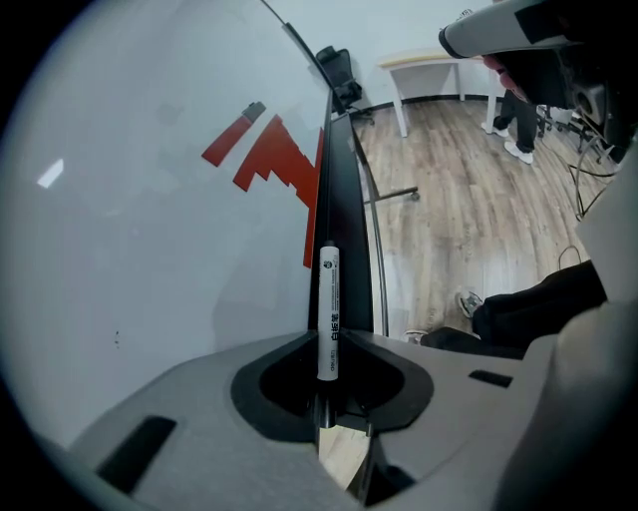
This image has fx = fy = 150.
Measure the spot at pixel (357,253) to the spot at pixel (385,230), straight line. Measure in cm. 99.4 cm
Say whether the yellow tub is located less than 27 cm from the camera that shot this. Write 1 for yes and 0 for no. I can't see the yellow tub here.
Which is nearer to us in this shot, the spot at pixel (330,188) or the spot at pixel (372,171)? It looks like the spot at pixel (330,188) is nearer.
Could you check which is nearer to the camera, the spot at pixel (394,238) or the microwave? This photo doesn't show any microwave.
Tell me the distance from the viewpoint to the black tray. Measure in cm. It's about 15.1 cm away.
